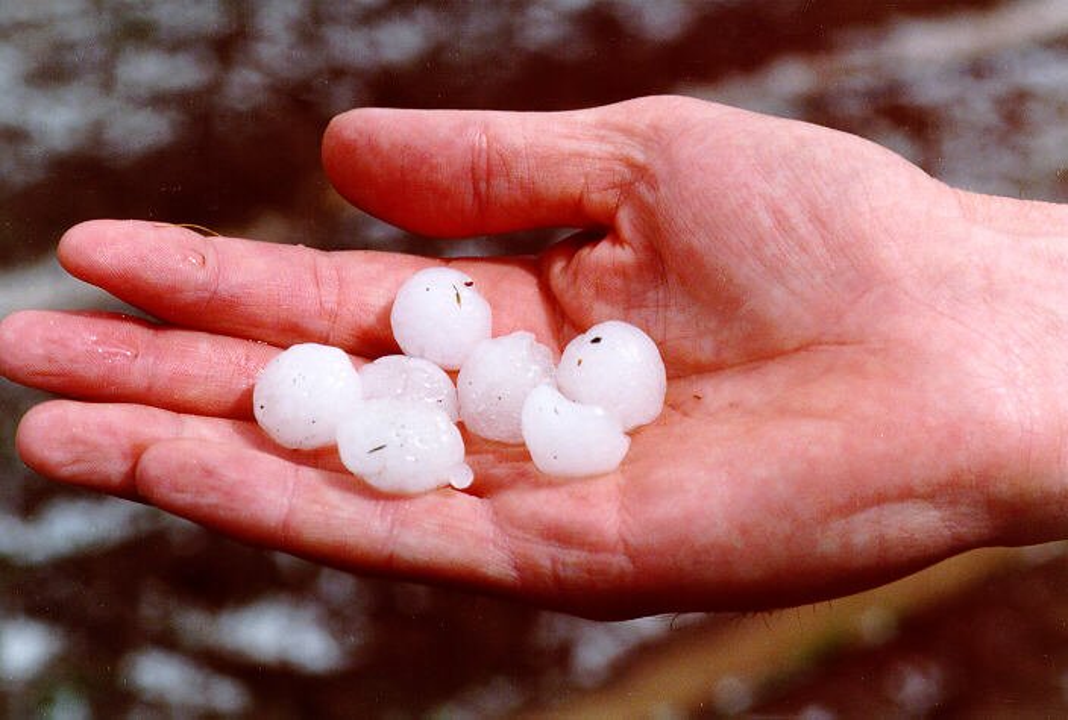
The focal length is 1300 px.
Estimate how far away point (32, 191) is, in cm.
27.5
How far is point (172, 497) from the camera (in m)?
0.192
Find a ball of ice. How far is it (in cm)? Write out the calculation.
Pixel: (402, 446)
Edge pixels: (337, 431), (469, 469)
Span in pixels = √((469 - 337)² + (469 - 431)²) = 137 px
Physical span ≈ 2.1 cm
Distance from the camera = focal length × physical span / span in pixels = 1300 × 2.1 / 137 = 19.9 cm
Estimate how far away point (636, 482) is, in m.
0.197
